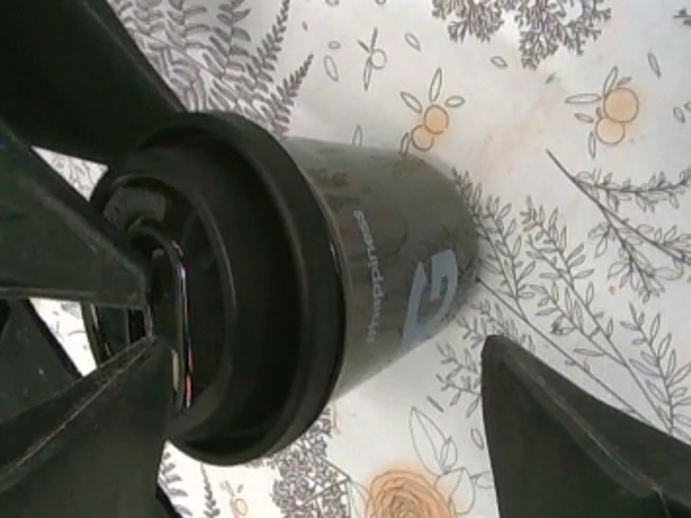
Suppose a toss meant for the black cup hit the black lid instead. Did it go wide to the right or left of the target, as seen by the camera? left
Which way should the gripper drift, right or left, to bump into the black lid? left
